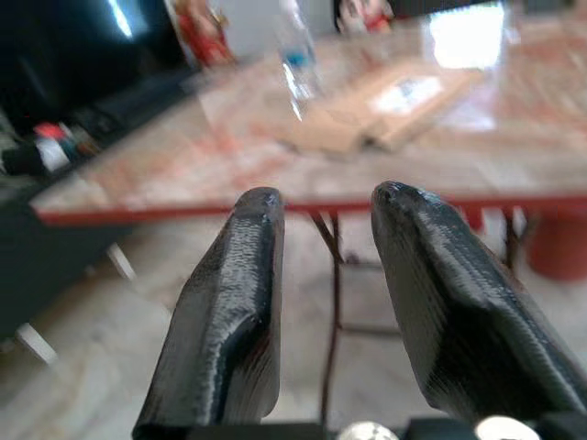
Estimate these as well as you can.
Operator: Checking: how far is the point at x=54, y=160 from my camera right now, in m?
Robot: 1.162
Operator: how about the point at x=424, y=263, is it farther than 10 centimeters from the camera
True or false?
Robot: False
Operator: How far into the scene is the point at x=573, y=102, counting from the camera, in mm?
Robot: 385
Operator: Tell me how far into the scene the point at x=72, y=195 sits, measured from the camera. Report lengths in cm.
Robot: 47.8
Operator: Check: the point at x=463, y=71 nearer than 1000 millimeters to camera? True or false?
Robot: True
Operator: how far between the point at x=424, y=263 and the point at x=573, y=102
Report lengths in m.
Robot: 0.435
